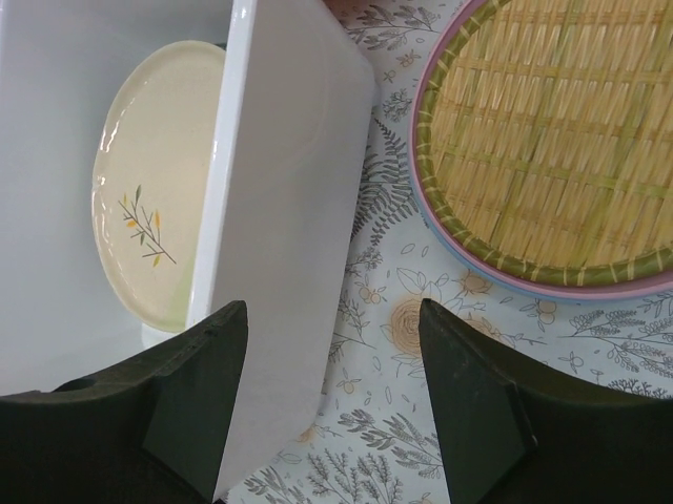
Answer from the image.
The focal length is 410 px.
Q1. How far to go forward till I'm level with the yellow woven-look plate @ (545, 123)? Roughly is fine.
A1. Something like 0.13 metres.

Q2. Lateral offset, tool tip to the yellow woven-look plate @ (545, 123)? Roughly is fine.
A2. Just about 0.12 metres to the right.

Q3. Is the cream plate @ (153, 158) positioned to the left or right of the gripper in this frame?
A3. That's left.

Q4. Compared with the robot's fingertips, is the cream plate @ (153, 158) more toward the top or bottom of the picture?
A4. The cream plate @ (153, 158) is nearer the top of the picture than the robot's fingertips.

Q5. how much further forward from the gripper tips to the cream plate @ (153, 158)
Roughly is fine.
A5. About 0.18 metres.

